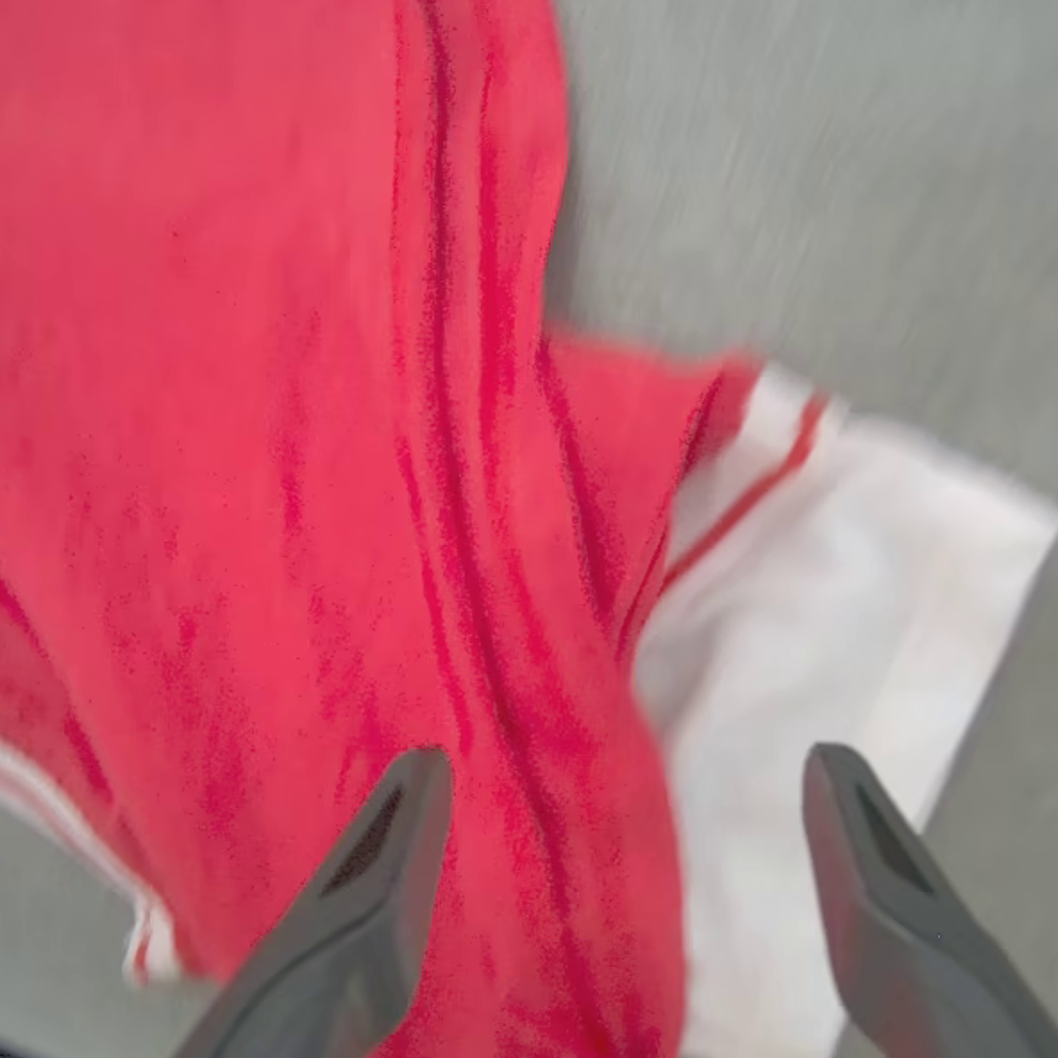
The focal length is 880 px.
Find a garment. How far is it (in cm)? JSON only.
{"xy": [90, 422], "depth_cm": 19.6}
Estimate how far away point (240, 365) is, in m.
0.192
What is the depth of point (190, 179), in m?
0.192
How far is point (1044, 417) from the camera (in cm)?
15.7
